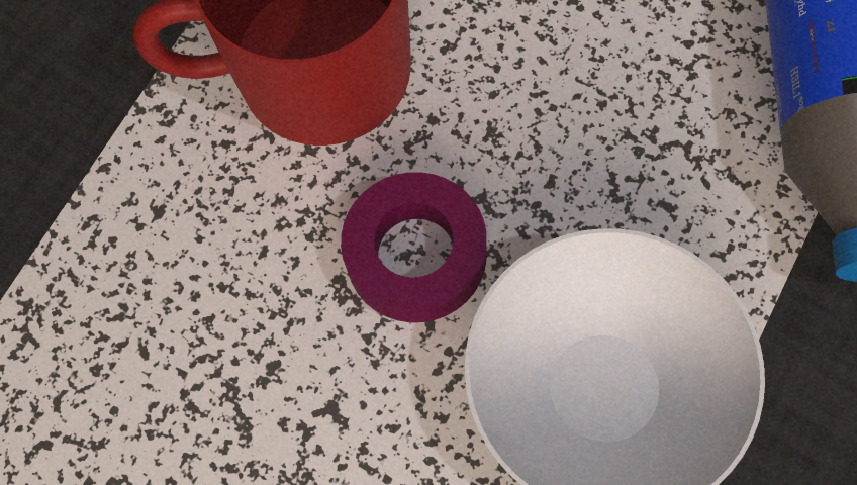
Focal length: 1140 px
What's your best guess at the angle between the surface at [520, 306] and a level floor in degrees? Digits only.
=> 47
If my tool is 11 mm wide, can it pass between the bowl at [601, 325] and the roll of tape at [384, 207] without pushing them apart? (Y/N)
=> Y.
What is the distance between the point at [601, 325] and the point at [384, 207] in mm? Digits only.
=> 100
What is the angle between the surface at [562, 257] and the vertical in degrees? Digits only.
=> 39
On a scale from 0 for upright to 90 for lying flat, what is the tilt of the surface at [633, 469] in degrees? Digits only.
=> 46
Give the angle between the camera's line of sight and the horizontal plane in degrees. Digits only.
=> 70
